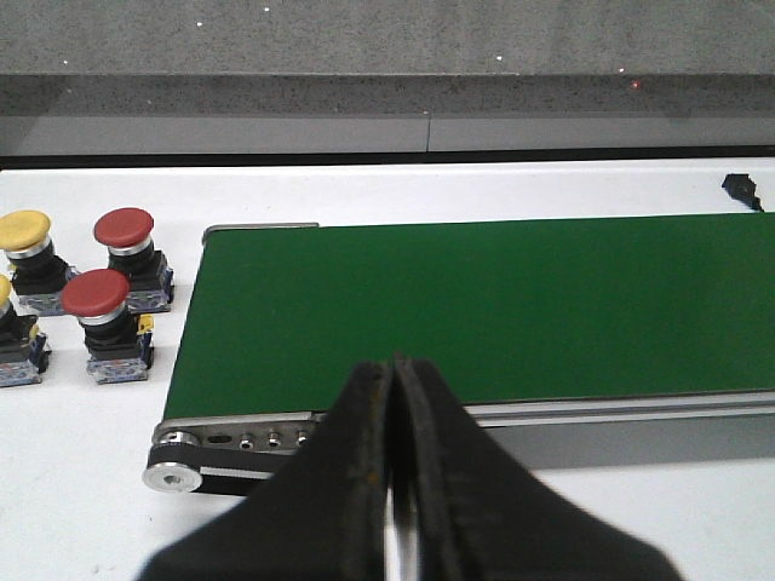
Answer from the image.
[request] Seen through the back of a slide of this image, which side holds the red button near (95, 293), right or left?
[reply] right
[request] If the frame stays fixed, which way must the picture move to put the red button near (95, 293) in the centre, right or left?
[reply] right
